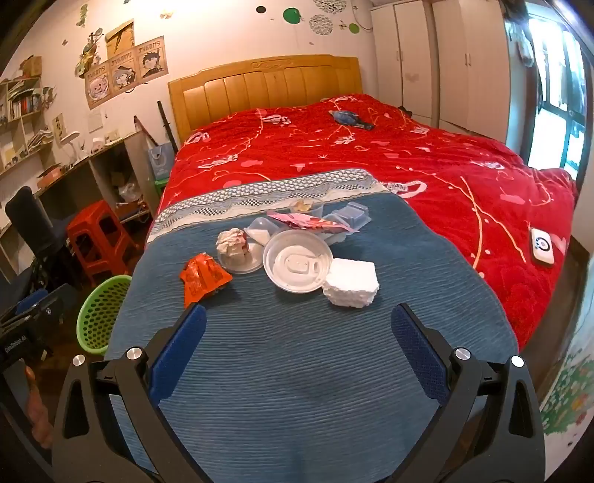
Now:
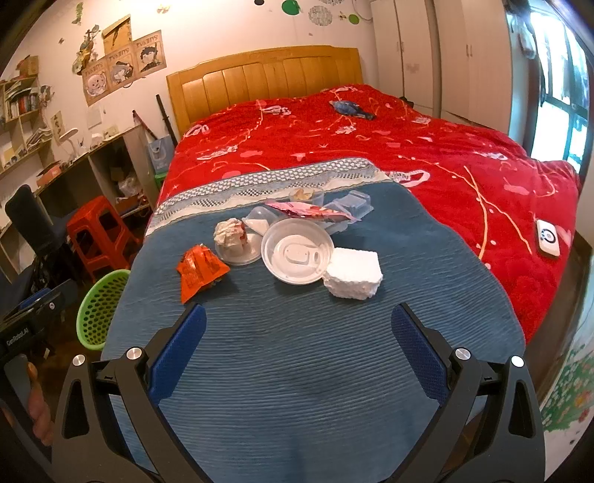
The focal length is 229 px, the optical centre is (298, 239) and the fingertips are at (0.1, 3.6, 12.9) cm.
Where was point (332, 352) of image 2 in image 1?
[331, 357]
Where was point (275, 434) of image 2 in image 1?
[276, 436]
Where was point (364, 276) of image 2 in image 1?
[361, 285]
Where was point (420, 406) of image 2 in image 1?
[416, 409]
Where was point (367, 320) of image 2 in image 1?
[364, 327]
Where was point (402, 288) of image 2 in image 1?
[398, 296]
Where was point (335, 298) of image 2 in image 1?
[334, 307]
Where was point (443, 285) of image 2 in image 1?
[437, 293]
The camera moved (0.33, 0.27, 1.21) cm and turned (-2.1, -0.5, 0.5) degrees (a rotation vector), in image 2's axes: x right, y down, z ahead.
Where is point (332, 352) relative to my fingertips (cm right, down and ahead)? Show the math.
Match in image 1: (331, 357)
Lens distortion: too large to triangulate
Depth ≈ 20.8 cm
Right of the camera ≈ 3.4 cm
Down from the camera ≈ 11.3 cm
Offset = (right, down, depth) − fingertips = (3.4, 11.3, 20.8) − (0.1, 3.6, 12.9) = (3.3, 7.7, 7.9) cm
Between the fingers? no
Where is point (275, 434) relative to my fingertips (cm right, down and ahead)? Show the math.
Match in image 1: (276, 436)
Lens distortion: too large to triangulate
Depth ≈ 15.2 cm
Right of the camera ≈ -2.1 cm
Down from the camera ≈ 17.8 cm
Offset = (right, down, depth) − fingertips = (-2.1, 17.8, 15.2) − (0.1, 3.6, 12.9) = (-2.2, 14.2, 2.3) cm
Between the fingers? no
